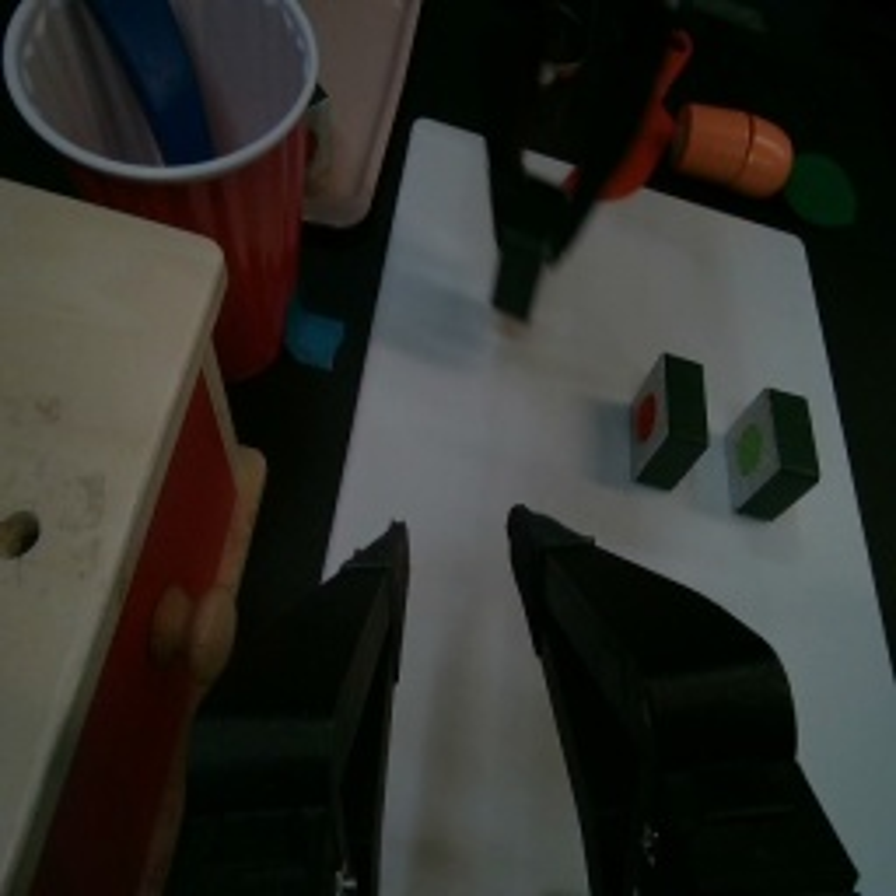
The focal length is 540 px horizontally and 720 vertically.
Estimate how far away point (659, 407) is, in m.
0.248
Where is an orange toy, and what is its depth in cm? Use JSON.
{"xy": [729, 141], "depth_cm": 34.2}
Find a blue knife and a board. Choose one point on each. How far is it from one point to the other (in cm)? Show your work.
Blue knife: at (159, 89), depth ≈ 20.0 cm
Board: at (526, 491), depth ≈ 25.5 cm
Difference in the image plane ≈ 18.6 cm
Depth difference = 25.5 - 20.0 = 5.5 cm
Straight-line distance = √(difference in the image plane² + depth difference²) = √(18.6² + 5.5²) = 19.4 cm
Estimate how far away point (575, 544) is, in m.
0.116
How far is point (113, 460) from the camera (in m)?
0.124
